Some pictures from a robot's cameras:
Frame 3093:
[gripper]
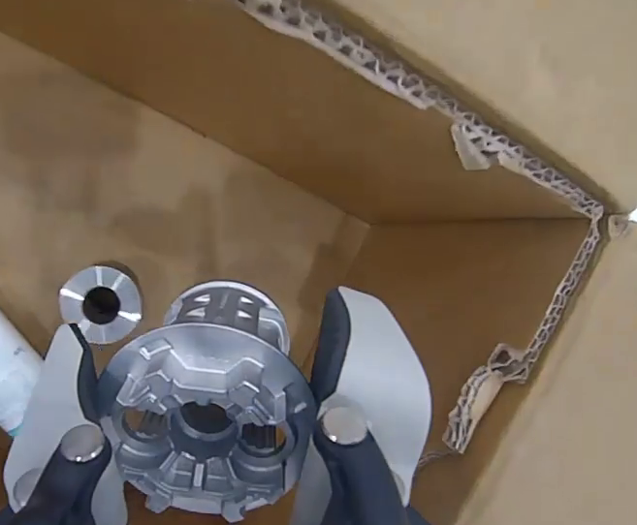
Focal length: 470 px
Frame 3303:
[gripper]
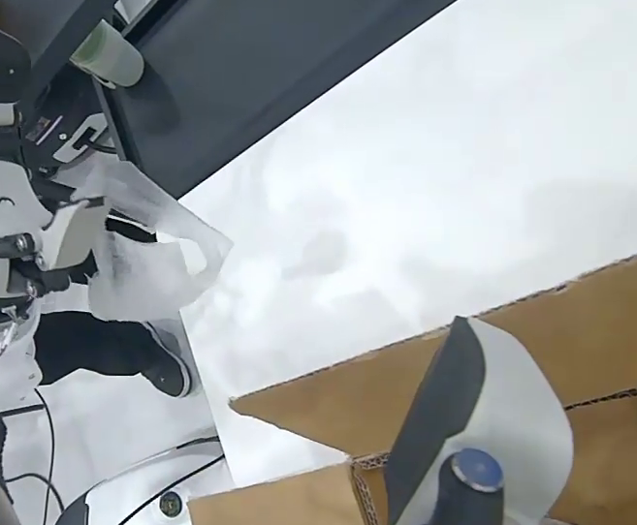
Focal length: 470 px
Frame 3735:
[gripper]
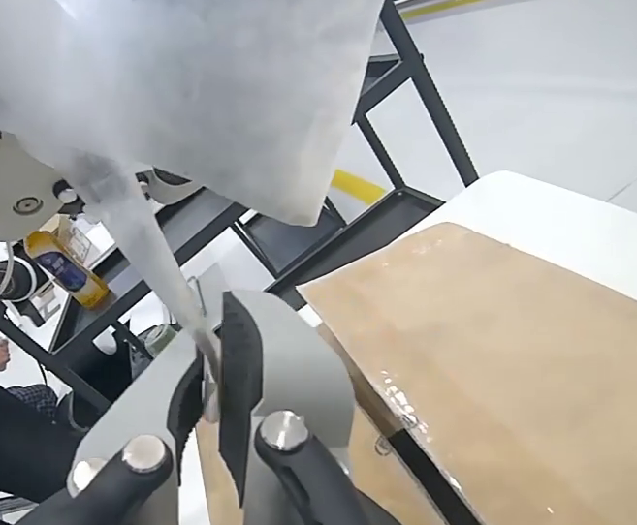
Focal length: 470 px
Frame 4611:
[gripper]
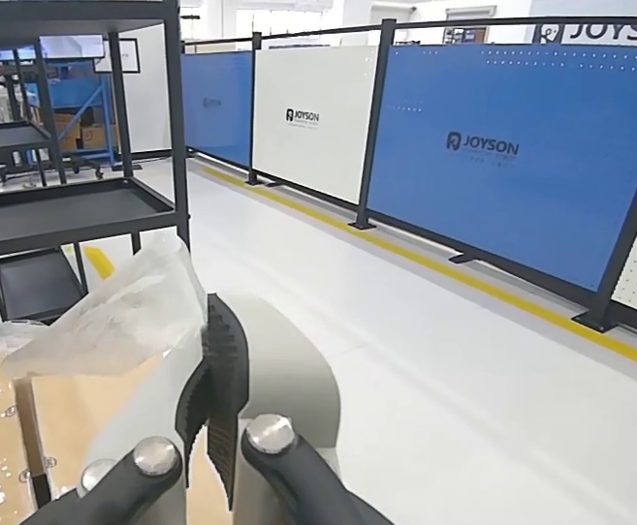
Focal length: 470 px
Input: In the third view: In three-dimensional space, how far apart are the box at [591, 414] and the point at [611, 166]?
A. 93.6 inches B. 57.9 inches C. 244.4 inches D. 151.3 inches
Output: B
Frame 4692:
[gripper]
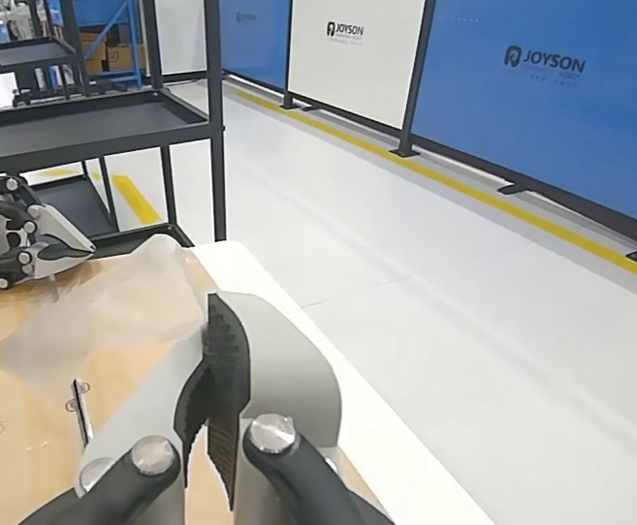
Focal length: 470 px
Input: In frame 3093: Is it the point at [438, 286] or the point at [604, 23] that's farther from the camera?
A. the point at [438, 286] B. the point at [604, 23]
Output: A
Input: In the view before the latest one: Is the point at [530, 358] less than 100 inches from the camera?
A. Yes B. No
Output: A
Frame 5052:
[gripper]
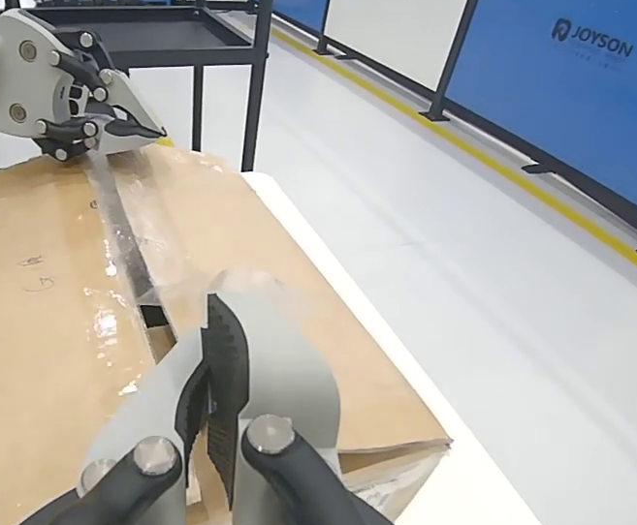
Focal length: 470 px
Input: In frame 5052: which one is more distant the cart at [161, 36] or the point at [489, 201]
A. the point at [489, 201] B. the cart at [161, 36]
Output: A
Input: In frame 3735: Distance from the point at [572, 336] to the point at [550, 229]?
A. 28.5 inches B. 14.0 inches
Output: B
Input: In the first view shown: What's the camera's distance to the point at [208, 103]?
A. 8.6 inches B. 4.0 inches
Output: A
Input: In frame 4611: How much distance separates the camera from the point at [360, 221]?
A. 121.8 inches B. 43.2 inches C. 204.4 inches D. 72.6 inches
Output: A
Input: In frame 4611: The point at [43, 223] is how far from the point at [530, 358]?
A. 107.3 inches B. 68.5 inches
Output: B
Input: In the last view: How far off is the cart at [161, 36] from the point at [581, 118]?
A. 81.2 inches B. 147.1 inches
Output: A
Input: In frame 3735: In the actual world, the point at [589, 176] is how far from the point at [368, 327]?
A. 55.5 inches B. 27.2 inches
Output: A
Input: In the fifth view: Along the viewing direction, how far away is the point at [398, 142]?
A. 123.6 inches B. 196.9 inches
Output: A
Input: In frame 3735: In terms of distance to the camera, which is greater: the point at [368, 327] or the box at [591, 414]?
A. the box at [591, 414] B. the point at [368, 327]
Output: B
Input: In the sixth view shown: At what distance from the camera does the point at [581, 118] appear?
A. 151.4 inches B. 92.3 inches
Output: B
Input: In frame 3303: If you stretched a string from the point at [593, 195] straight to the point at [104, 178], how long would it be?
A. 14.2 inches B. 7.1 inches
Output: A
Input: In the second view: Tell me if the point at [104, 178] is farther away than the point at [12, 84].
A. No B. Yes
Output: B
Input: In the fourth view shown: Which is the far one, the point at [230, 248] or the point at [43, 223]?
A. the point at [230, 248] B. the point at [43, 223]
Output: A
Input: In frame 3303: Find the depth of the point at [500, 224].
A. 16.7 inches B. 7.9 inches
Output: A
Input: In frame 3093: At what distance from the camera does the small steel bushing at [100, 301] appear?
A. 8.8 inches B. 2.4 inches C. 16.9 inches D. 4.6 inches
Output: A
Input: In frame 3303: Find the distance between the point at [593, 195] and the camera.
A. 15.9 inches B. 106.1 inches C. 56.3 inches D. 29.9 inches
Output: A
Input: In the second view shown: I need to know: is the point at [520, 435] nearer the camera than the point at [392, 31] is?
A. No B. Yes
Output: B
